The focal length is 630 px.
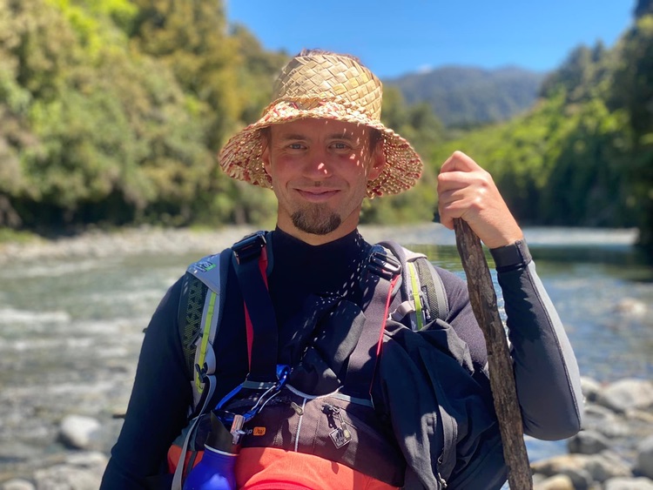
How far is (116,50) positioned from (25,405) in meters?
25.9

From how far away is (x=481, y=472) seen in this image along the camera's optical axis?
1.48 m

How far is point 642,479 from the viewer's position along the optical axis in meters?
4.29

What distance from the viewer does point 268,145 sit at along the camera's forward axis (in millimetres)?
1789

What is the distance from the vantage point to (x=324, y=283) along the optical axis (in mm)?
1688

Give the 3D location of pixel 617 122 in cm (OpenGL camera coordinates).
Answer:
(1106, 466, -2397)

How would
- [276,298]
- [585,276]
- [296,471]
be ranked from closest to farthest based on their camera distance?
[296,471] → [276,298] → [585,276]

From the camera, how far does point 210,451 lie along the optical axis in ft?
4.60

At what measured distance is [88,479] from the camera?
13.9 ft

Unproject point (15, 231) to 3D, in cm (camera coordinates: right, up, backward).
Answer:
(-1049, 44, -2127)

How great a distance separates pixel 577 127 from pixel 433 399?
53.7m

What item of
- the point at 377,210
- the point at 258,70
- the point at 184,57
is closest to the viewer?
the point at 377,210

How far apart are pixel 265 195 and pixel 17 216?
14544mm

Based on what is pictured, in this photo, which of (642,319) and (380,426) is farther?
(642,319)

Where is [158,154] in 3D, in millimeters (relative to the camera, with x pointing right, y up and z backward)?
(-7759, 4192, -29219)

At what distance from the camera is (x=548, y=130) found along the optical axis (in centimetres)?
7031

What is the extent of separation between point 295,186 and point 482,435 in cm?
76

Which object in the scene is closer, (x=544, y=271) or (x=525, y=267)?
(x=525, y=267)

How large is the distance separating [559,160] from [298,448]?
55230 millimetres

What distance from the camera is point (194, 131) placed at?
3097cm

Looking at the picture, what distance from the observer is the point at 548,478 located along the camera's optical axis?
433 centimetres

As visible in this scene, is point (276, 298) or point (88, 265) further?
point (88, 265)

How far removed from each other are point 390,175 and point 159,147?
28544 millimetres
